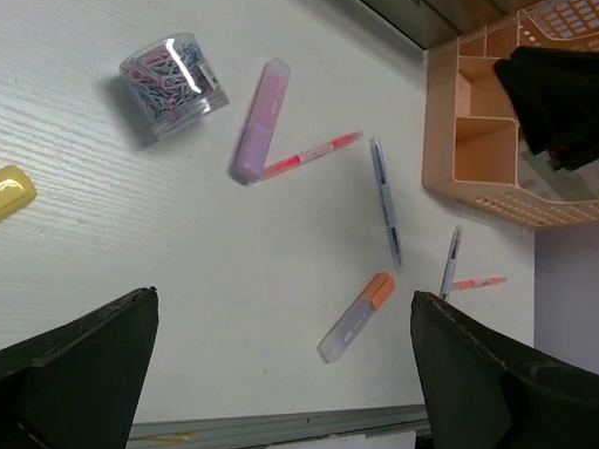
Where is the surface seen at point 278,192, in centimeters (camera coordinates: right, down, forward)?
(-1.9, -2.8, 41.6)

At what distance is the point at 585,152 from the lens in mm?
326

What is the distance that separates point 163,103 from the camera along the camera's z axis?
0.31 m

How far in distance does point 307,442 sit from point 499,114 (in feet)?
1.48

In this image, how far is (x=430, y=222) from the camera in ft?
1.88

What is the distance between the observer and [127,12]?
1.116 feet

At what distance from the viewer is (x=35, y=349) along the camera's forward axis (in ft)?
0.30

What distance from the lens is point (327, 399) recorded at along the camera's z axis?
0.43 meters

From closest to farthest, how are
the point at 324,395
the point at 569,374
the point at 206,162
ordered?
1. the point at 569,374
2. the point at 206,162
3. the point at 324,395

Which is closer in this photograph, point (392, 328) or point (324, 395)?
point (324, 395)

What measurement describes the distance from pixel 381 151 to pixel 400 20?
0.510 feet

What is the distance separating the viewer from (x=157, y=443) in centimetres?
31.8

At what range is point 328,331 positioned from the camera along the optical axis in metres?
0.44

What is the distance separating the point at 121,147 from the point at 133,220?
0.05m

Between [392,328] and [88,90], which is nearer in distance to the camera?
[88,90]

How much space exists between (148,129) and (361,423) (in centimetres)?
34.4

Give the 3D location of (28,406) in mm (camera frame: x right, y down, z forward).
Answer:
(-48, 32, 79)

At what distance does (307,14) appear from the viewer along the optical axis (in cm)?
46.4

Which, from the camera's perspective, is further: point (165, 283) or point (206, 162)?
point (206, 162)

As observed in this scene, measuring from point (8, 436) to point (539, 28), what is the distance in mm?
766

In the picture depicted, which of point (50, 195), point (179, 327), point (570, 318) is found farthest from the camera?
point (570, 318)

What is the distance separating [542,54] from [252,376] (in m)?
0.35

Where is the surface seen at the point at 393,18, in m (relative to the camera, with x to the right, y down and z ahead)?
(0.107, -0.235, 0.536)
